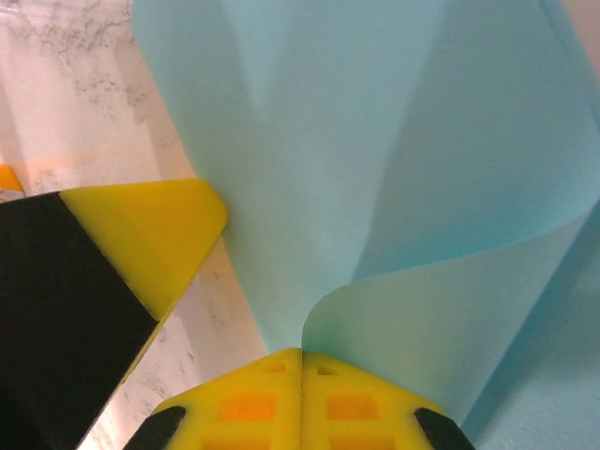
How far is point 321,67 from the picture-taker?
7.7cm

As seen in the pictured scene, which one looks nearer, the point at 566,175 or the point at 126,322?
the point at 566,175

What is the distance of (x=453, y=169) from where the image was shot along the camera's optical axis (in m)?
0.06

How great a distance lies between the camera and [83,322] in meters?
0.08

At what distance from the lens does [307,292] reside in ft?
0.32

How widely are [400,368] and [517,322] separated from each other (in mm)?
28

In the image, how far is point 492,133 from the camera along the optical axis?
0.191 ft

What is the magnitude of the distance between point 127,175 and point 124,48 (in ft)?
0.17

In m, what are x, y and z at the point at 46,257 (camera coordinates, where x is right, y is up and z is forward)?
(-0.053, -0.006, 0.076)

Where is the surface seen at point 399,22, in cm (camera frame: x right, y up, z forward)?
(1.7, 3.6, 6.4)

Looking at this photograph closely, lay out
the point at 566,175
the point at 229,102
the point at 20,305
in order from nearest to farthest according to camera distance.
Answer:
1. the point at 566,175
2. the point at 20,305
3. the point at 229,102

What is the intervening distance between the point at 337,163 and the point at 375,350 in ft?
0.14

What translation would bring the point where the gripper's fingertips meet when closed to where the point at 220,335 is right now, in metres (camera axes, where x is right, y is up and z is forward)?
(-0.030, -0.004, 0.045)

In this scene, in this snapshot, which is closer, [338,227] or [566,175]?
[566,175]

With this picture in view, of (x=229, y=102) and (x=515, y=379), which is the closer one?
(x=515, y=379)

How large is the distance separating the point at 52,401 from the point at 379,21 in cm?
9.8

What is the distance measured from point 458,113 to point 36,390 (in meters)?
0.10

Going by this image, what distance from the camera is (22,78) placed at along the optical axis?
236 millimetres

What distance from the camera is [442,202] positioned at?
2.63 inches

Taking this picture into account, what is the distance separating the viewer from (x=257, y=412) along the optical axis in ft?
0.24

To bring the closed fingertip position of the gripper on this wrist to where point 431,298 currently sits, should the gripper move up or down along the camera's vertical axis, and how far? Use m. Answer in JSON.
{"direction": "up", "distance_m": 0.022}

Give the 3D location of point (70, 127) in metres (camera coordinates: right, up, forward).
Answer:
(-0.123, 0.054, 0.196)

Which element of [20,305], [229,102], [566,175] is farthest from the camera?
[229,102]

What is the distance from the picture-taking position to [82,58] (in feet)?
0.53

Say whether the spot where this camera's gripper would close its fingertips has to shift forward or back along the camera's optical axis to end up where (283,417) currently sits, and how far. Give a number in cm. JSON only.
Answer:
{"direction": "back", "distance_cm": 3.2}

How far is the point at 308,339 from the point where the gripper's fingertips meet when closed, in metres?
0.009

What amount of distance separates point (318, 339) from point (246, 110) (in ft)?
0.21
